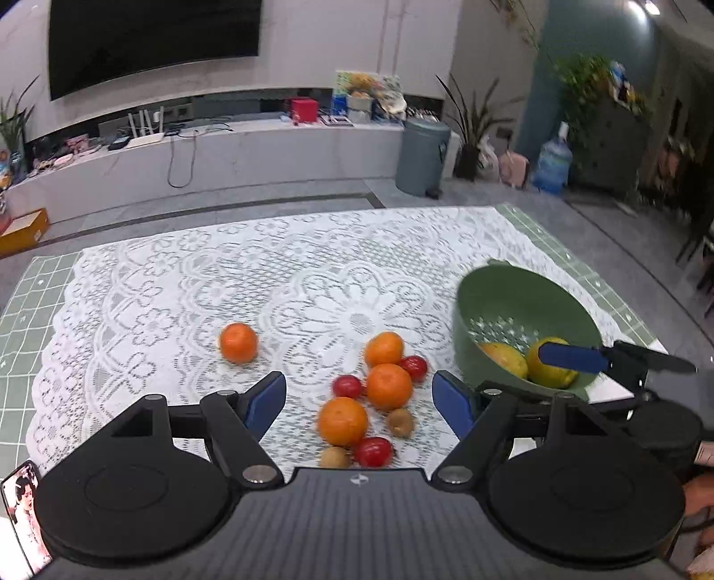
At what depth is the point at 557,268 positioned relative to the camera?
57.7cm

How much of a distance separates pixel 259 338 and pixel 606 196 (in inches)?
140.26

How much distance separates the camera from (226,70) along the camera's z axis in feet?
4.462

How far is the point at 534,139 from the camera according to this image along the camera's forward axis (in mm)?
2232

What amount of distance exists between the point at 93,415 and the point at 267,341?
0.751ft

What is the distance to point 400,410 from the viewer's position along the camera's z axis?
305 millimetres

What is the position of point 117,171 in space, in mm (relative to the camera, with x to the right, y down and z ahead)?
(-1223, -642, 1272)

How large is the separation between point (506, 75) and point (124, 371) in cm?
260.9

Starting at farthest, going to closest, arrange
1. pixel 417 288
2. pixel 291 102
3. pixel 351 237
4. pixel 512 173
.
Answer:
pixel 512 173 > pixel 291 102 > pixel 351 237 > pixel 417 288

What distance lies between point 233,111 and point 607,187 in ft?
10.741

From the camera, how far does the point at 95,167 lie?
1198mm

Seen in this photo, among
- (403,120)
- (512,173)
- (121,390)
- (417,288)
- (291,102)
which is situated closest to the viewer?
(121,390)

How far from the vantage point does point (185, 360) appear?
0.337 meters

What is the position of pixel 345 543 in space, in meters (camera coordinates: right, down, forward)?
(-0.002, 0.039, 0.043)

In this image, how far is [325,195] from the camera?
5.304 feet

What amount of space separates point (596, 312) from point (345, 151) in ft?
5.005

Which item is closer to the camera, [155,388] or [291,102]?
[155,388]

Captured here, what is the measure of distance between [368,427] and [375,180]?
1.716 metres

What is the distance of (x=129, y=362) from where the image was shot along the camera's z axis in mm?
320

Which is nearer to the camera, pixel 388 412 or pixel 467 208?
pixel 388 412

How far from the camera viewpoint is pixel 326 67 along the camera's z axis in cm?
153.7

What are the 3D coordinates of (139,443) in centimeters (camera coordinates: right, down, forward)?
(-5.2, 3.5, 6.2)

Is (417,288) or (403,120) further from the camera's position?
(403,120)
